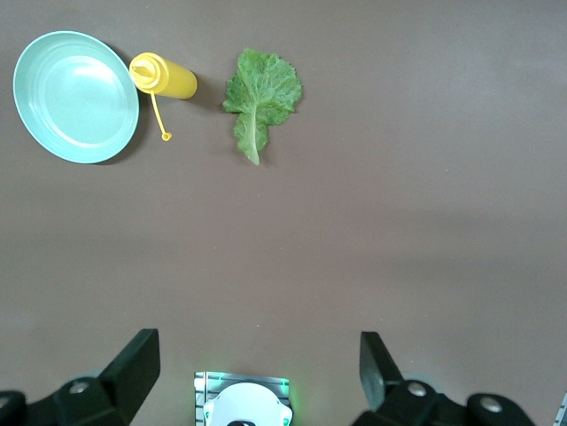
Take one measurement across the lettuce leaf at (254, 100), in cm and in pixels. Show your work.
Real size ≈ 13.5 cm
Opposite edges: (234, 131), (283, 59)
Size in pixels = √((283 − 234)² + (131 − 59)²) = 87 px
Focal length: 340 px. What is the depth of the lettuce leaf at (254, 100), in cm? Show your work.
Distance from the camera = focal length × real size ÷ size in pixels = 340 × 13.5 ÷ 87 = 52.8 cm
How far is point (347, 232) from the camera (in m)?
0.618
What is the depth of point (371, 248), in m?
0.626
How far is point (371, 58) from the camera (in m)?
0.536
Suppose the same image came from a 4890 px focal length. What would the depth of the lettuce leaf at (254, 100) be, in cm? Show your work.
Distance from the camera = focal length × real size ÷ size in pixels = 4890 × 13.5 ÷ 87 = 758.8 cm
